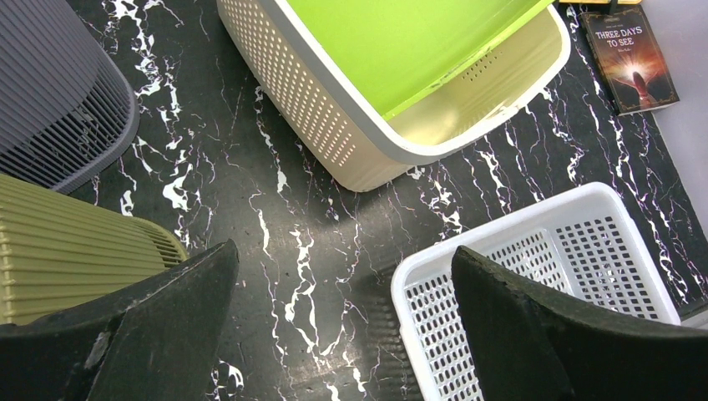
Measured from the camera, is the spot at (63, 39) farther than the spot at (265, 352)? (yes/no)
no
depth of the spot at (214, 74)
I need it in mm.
471
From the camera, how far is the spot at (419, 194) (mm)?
514
